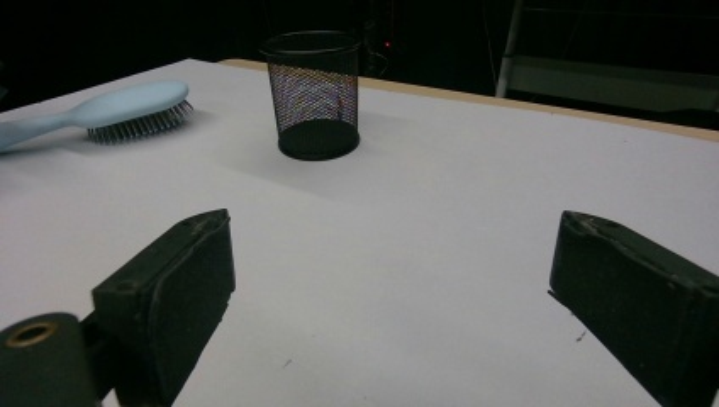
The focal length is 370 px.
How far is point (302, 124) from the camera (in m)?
0.328
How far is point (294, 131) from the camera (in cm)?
33.4
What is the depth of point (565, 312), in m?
0.199
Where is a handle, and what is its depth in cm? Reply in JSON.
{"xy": [19, 131], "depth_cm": 36.6}
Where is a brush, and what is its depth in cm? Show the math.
Pixel: (136, 112)
Edges: (89, 100), (100, 143)
Size in the image = sqrt((100 - 89)^2 + (143 - 100)^2) = 44 px
Actual size: about 4.4 cm
Depth = focal length * actual size / size in the image = 370 * 4.4 / 44 = 37.0 cm
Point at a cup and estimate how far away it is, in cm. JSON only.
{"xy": [312, 68], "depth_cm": 29.7}
